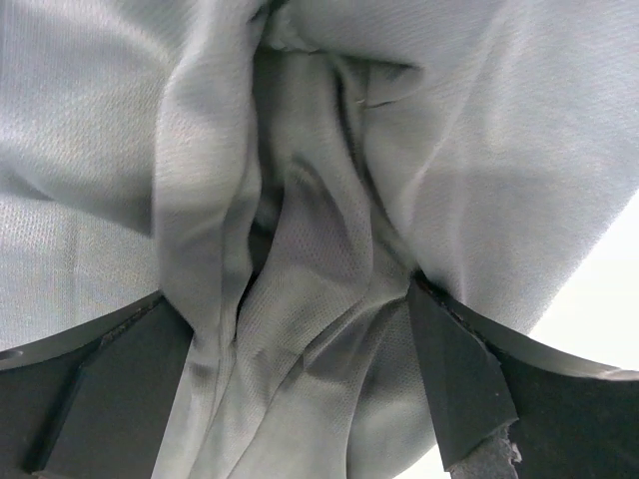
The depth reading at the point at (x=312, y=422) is 150 millimeters.
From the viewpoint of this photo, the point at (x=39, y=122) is 108 millimeters away.
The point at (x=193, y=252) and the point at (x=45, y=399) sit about 55 millimeters from each other.
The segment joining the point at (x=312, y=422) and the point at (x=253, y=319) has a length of 51 millimeters.
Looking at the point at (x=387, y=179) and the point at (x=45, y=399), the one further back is the point at (x=387, y=179).
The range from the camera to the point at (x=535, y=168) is 119 millimeters.
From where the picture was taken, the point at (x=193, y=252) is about 115 millimeters away.
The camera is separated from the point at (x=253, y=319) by 130 millimeters.
